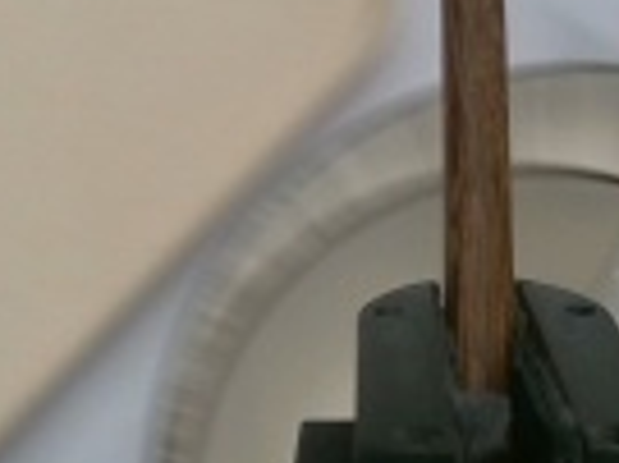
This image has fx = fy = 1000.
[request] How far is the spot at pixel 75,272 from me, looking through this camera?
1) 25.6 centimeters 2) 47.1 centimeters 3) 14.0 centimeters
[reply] 1)
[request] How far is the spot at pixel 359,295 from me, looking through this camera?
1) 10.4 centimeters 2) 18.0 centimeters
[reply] 2)
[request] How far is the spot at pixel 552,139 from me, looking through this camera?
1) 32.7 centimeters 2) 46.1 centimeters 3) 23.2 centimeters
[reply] 3)
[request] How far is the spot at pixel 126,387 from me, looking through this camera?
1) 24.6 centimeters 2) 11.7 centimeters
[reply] 1)
